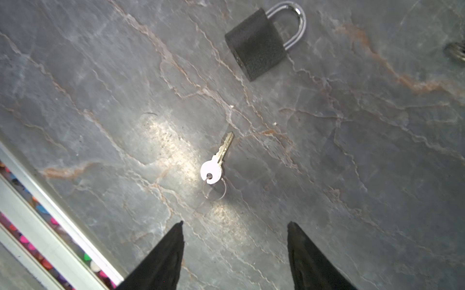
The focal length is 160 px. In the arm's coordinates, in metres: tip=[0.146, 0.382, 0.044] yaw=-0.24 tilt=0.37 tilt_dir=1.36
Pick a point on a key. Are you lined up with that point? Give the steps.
Key: at (210, 167)
Where the gripper would land: (233, 203)
Offset right in the image: about -0.017 m
Offset up in the image: about 0.028 m
Image right, in the arm's axes = (cos(yaw), sin(yaw)) = (cos(-0.24), sin(-0.24)) = (0.971, -0.238)
Image up, in the arm's axes = (-sin(yaw), cos(yaw)) = (0.238, 0.971)
Move = offset right * image right + offset up * image up = -0.017 * (0.971, -0.238) + 0.028 * (0.238, 0.971) = (-0.010, 0.031) m
New position = tip + move = (0.146, 0.382) + (-0.010, 0.031) = (0.136, 0.413) m
Length of the move = sqrt((-0.010)^2 + 0.031^2) = 0.033 m
Lined up (within 0.02 m)? 0.033 >= 0.02, so no
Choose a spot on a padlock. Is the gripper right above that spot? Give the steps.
Padlock: at (254, 41)
Where the gripper would land: (233, 203)
Offset right in the image: about 0.014 m
Offset up in the image: about 0.107 m
Image right, in the arm's axes = (cos(yaw), sin(yaw)) = (cos(-0.24), sin(-0.24)) = (0.971, -0.238)
Image up, in the arm's axes = (-sin(yaw), cos(yaw)) = (0.238, 0.971)
Move = offset right * image right + offset up * image up = 0.014 * (0.971, -0.238) + 0.107 * (0.238, 0.971) = (0.039, 0.101) m
New position = tip + move = (0.146, 0.382) + (0.039, 0.101) = (0.185, 0.483) m
Length of the move = sqrt(0.039^2 + 0.101^2) = 0.108 m
Lined up (within 0.02 m)? 0.108 >= 0.02, so no
